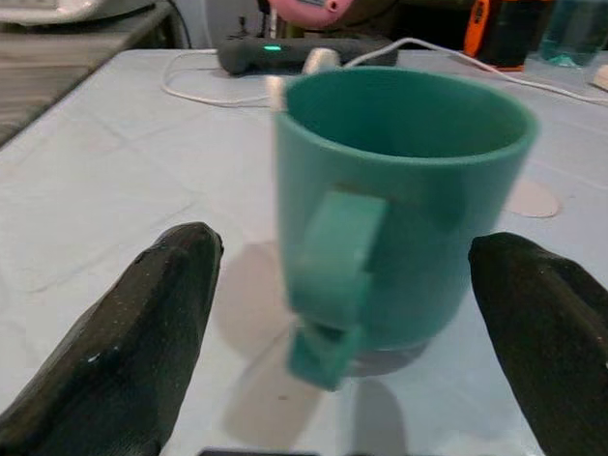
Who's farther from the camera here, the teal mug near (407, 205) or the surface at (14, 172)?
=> the surface at (14, 172)
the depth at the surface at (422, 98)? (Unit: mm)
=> approx. 152 millimetres
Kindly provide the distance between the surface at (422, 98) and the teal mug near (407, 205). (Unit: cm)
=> approx. 7.5 centimetres
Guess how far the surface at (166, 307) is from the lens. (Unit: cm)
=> approx. 6.8 centimetres
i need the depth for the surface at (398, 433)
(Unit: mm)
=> approx. 134 millimetres
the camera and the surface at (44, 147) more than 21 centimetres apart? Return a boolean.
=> true
